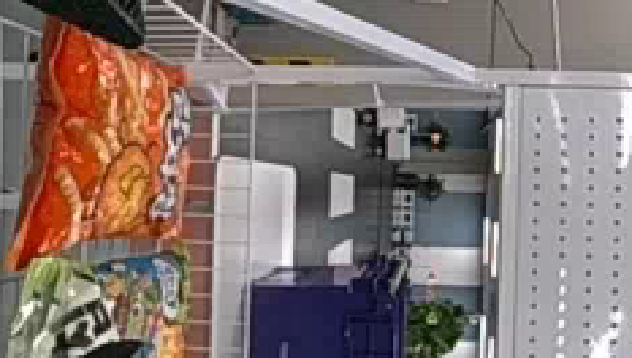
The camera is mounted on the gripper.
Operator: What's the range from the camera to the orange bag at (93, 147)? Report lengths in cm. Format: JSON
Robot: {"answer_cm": 40.2}
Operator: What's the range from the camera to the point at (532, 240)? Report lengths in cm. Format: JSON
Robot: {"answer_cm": 54.1}
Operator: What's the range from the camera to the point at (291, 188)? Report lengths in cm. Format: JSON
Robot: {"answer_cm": 158.5}
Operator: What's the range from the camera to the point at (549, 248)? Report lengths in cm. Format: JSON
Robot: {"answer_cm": 53.8}
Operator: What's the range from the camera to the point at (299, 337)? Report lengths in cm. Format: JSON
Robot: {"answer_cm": 121.9}
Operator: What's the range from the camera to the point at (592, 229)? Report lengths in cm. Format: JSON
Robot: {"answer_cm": 53.1}
